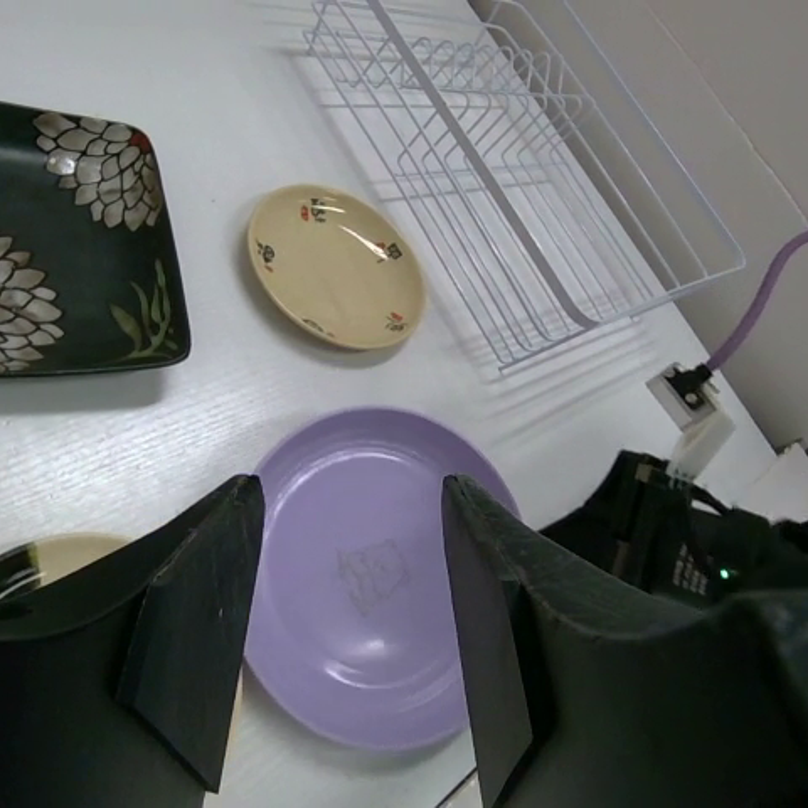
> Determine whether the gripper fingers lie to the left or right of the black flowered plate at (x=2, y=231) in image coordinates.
right
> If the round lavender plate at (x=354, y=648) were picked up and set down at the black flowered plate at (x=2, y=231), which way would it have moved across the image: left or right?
left
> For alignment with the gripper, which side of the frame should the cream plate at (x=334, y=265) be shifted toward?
right
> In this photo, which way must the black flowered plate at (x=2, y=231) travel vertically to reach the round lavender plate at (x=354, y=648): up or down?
down
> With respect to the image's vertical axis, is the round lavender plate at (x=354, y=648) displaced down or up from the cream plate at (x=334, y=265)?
down
